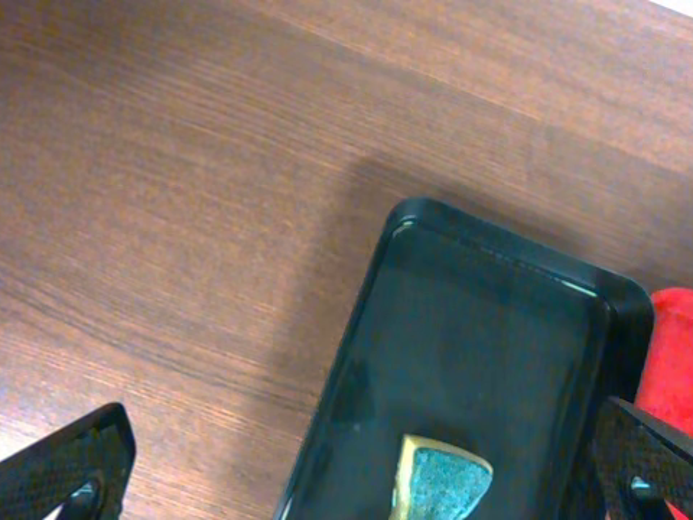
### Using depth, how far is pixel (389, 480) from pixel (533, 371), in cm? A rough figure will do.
12 centimeters.

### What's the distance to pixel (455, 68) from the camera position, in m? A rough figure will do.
0.37 meters.

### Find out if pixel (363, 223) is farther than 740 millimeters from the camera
No.

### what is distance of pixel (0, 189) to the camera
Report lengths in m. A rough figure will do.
0.33 meters.

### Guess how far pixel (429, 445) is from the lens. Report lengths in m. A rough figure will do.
0.29 meters.

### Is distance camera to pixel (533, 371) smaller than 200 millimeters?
No.

